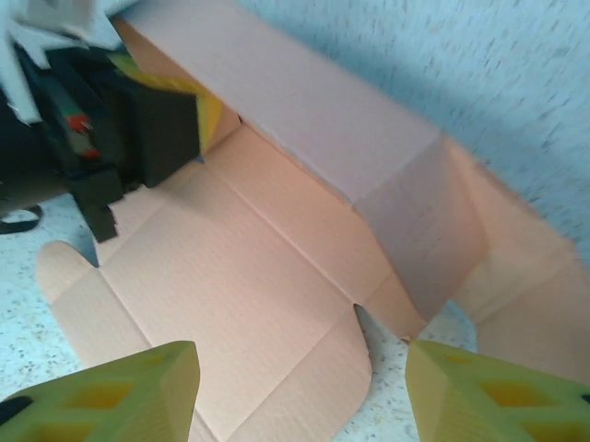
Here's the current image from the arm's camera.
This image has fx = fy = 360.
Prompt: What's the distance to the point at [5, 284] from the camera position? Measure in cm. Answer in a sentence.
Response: Relative to the camera, the point at [5, 284] sits at a depth of 26.7 cm.

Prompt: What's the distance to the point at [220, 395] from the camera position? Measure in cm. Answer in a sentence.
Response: Relative to the camera, the point at [220, 395] sits at a depth of 20.2 cm.

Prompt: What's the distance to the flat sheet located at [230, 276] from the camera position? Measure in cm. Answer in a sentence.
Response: Relative to the camera, the flat sheet located at [230, 276] sits at a depth of 22.2 cm.

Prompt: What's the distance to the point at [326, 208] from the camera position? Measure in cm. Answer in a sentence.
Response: Relative to the camera, the point at [326, 208] sits at a depth of 21.9 cm.

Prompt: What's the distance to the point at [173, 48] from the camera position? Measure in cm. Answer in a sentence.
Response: Relative to the camera, the point at [173, 48] sits at a depth of 13.5 cm.

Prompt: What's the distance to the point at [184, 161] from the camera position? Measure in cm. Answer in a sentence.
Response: Relative to the camera, the point at [184, 161] sits at a depth of 20.8 cm.

